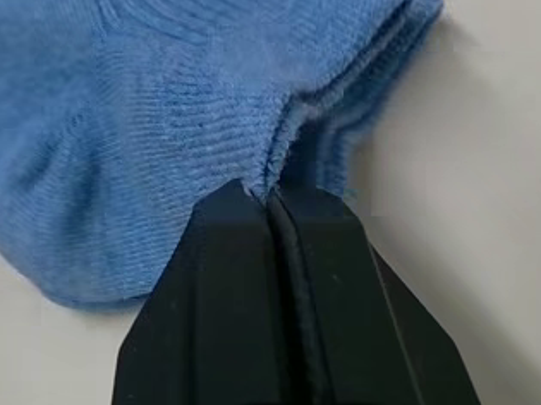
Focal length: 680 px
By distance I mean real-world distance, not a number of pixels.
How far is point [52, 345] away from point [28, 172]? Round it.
4 cm.
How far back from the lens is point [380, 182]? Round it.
13 cm.
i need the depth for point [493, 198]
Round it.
12 cm.
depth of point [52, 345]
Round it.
14 cm.
